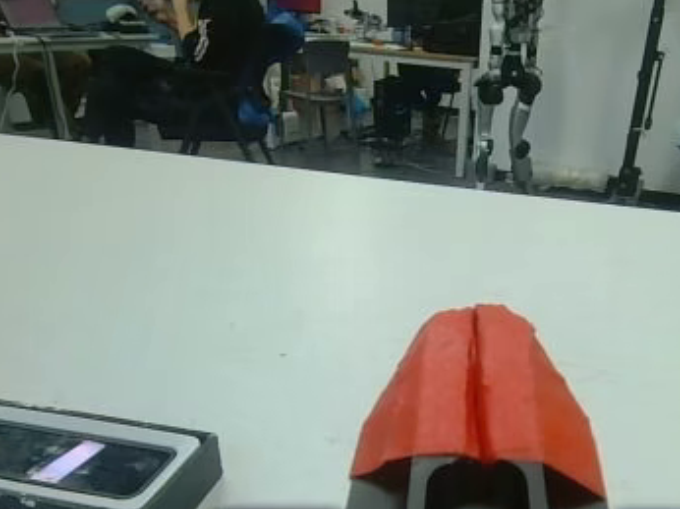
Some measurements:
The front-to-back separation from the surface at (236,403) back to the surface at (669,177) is 283.5 cm.
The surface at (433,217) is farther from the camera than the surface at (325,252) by 9.4 cm.
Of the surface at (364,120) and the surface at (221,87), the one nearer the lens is the surface at (221,87).
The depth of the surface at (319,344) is 35.5 cm.
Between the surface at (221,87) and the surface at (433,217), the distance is 222.7 cm.
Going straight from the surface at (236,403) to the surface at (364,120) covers 381.0 cm.
